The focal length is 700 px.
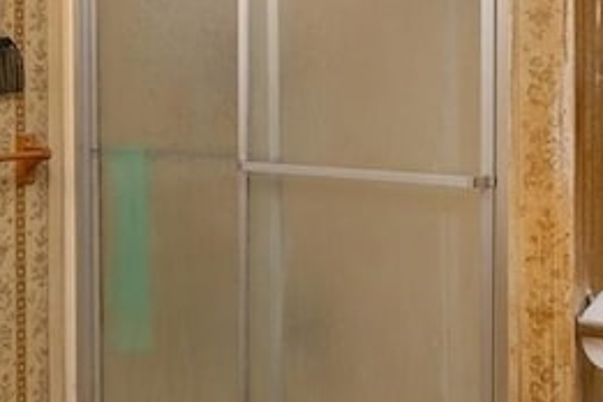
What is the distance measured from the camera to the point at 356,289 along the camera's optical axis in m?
1.61

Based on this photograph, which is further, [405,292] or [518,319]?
[405,292]

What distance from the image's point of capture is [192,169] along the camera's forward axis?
6.03ft

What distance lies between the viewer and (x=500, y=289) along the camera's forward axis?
1410 millimetres

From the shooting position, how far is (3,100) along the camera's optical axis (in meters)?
1.83

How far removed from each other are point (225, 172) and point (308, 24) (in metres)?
0.44

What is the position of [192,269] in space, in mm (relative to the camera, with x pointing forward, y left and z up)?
(1870, 279, -167)

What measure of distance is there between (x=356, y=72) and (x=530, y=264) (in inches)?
22.3

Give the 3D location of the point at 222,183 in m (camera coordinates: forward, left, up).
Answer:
(1.78, 0.20, 0.05)

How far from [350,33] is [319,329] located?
68 centimetres

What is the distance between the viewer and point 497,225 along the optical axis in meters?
1.39

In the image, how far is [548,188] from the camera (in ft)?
3.90

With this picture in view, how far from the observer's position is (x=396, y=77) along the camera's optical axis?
148 centimetres

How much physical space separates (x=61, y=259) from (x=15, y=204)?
0.22m

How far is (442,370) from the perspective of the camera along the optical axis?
1.52 metres

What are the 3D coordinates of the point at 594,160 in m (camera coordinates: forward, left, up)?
(1.33, -0.56, 0.08)

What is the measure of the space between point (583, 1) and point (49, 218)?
1508 mm

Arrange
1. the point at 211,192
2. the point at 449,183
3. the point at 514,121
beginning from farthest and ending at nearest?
1. the point at 211,192
2. the point at 449,183
3. the point at 514,121

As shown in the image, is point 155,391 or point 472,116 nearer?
point 472,116

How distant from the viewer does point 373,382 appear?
1620 millimetres

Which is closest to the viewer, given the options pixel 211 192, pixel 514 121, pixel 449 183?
pixel 514 121

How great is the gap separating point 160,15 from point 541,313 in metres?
1.21

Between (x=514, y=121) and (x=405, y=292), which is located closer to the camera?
(x=514, y=121)
